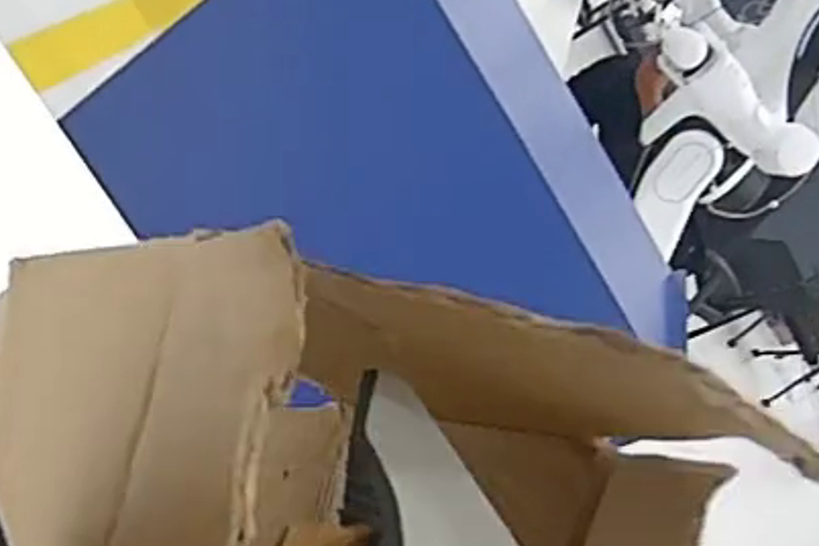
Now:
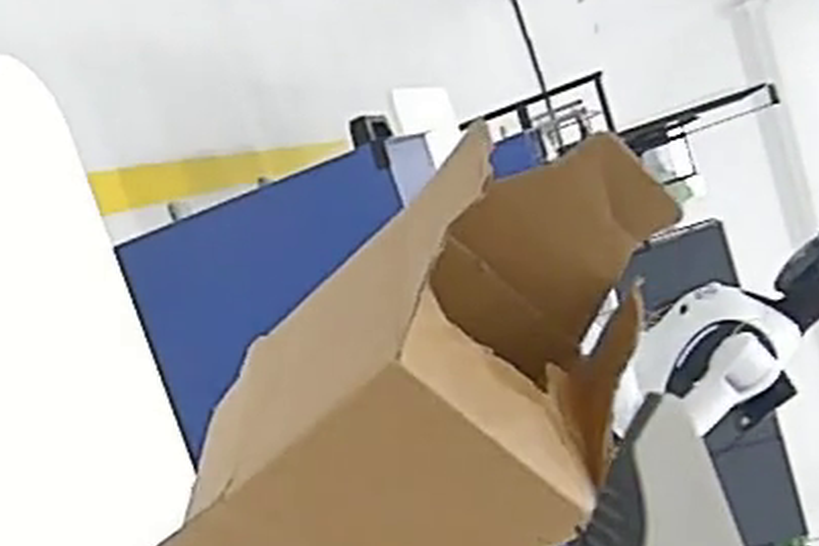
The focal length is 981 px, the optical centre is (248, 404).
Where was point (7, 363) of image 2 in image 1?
out of view
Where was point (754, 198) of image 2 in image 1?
out of view
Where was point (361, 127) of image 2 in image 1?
out of view
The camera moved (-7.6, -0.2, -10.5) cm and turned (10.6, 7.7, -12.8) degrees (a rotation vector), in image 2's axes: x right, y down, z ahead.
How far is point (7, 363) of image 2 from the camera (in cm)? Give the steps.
Same point in image 1: out of view, so can't triangulate
Depth: about 55.2 cm
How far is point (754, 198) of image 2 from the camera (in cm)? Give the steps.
Same point in image 1: out of view, so can't triangulate
Depth: about 724.0 cm
